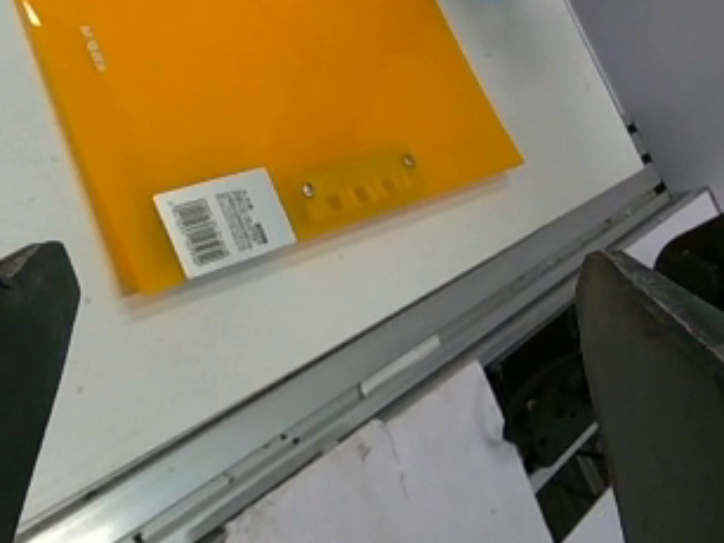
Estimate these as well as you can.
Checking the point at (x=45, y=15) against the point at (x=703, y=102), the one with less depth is the point at (x=45, y=15).
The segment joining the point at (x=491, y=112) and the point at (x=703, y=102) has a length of 27.2 cm.
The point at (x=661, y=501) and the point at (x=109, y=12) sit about 40.1 cm from each other.
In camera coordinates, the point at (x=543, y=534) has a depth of 56.3 cm.
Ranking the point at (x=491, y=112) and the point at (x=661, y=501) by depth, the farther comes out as the point at (x=491, y=112).
